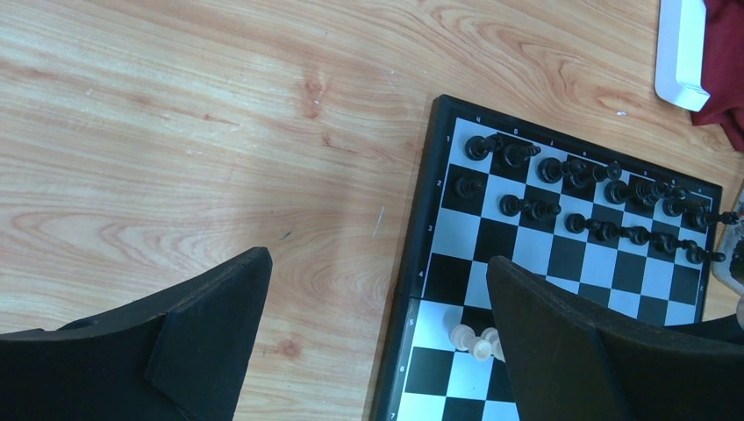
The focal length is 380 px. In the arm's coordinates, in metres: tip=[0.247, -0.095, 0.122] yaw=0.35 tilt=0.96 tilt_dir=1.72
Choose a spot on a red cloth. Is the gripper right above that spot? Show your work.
Red cloth: at (721, 111)
Where the gripper would land: (333, 251)
Offset right in the picture ≈ 0.328 m
Offset up in the picture ≈ 0.123 m
Picture right, in the arm's axes = (cos(yaw), sin(yaw)) = (cos(0.35), sin(0.35)) = (0.939, 0.343)
Picture up, in the arm's axes = (-sin(yaw), cos(yaw)) = (-0.343, 0.939)
Move = offset right × picture right + offset up × picture up = 0.328 × (0.939, 0.343) + 0.123 × (-0.343, 0.939) = (0.266, 0.228) m
Goal = tip + move = (0.247, -0.095) + (0.266, 0.228) = (0.513, 0.133) m
Distance to move = √(0.266² + 0.228²) = 0.350 m
Lined up (within 0.02 m)? 0.350 ≥ 0.02, so no
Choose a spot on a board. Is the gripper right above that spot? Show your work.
Board: at (438, 385)
Where the gripper would land: (333, 251)
Offset right in the picture ≈ 0.073 m
Offset up in the picture ≈ -0.092 m
Picture right, in the arm's axes = (cos(yaw), sin(yaw)) = (cos(0.35), sin(0.35)) = (0.939, 0.343)
Picture up, in the arm's axes = (-sin(yaw), cos(yaw)) = (-0.343, 0.939)
Move = offset right × picture right + offset up × picture up = 0.073 × (0.939, 0.343) + (-0.092) × (-0.343, 0.939) = (0.100, -0.061) m
Goal = tip + move = (0.247, -0.095) + (0.100, -0.061) = (0.347, -0.156) m
Distance to move = √(0.100² + (-0.061)²) = 0.117 m
Lined up (within 0.02 m)? 0.117 ≥ 0.02, so no
